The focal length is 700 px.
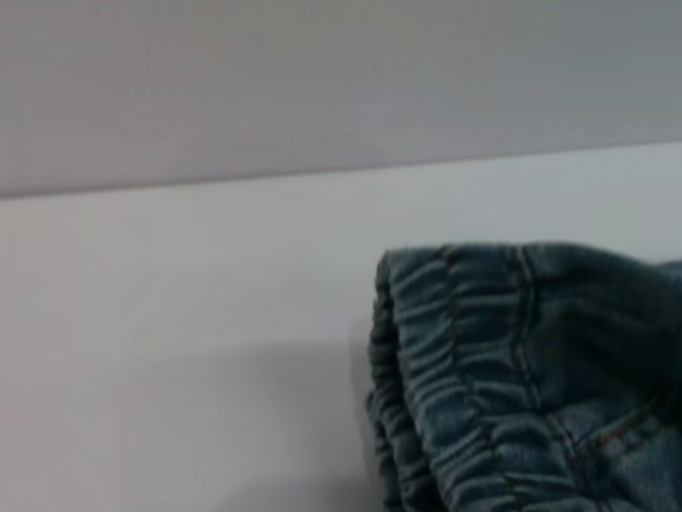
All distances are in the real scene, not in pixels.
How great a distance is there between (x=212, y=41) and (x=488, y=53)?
0.124 meters

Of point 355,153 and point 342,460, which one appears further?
point 355,153

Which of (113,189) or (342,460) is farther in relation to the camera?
(113,189)

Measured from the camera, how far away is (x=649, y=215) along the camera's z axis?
0.350 meters

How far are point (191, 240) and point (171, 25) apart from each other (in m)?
0.097

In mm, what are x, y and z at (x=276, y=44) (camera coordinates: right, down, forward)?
(-28, -91, 303)

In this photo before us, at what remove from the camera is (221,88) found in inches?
12.47

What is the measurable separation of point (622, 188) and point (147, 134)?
0.238 m

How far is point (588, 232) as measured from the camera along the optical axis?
1.123 feet

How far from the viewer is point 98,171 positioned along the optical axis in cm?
34.4

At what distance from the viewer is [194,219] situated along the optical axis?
0.341m

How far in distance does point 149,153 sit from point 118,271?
0.061 metres

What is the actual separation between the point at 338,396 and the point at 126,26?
0.568 ft

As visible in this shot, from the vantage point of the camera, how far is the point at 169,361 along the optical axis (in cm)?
29.1

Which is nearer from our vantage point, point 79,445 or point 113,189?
point 79,445

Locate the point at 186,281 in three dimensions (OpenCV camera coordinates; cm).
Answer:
(-7.0, 1.2, 31.7)

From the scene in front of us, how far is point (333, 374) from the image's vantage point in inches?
11.36

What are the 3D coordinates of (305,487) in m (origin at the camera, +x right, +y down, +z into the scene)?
(-0.013, 0.085, 0.257)

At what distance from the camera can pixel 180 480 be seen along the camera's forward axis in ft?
0.847

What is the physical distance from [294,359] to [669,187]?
21.6 centimetres

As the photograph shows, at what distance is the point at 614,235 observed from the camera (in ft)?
1.121
